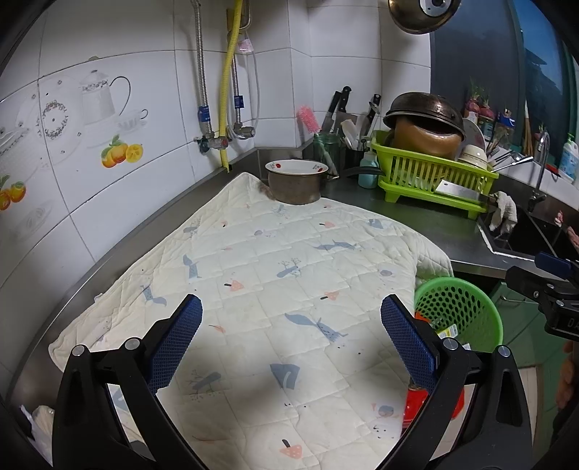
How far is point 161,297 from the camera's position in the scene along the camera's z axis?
1.221ft

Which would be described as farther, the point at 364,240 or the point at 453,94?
the point at 453,94

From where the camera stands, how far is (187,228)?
0.493m

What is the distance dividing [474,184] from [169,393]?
856 millimetres

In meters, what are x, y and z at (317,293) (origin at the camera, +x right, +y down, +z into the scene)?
(0.045, 0.105, 0.379)

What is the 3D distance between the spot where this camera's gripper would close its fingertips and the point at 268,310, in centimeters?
24.7

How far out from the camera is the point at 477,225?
1.740 feet

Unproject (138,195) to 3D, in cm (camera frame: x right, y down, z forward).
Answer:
(-31.4, -7.8, 37.6)

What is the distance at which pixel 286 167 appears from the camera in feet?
2.275

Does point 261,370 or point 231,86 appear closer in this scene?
point 261,370

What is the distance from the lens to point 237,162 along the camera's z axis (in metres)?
0.659

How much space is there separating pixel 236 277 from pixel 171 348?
1.144ft

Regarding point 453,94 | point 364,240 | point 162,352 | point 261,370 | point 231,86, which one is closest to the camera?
point 162,352

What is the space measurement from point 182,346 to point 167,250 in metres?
0.421

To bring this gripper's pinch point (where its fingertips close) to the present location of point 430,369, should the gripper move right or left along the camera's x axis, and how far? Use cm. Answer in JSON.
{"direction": "right", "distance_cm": 5.1}

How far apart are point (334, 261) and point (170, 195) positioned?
39.6cm

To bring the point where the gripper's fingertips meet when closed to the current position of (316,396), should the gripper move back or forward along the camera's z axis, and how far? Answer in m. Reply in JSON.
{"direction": "forward", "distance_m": 0.104}

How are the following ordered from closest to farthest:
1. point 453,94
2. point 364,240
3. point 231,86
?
1. point 364,240
2. point 231,86
3. point 453,94

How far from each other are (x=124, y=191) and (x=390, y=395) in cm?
56.3

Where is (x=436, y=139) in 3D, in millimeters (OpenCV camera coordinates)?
(389, -252, 465)

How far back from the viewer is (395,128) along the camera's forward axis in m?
0.569

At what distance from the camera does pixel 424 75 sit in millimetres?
575

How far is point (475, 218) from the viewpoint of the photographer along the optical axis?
1.798 ft

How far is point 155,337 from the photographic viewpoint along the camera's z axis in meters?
0.072

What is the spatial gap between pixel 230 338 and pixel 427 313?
1.719ft

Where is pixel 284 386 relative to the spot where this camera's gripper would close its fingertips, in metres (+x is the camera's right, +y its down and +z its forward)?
(-0.009, 0.171, 0.118)

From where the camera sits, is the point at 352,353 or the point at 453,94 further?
the point at 453,94
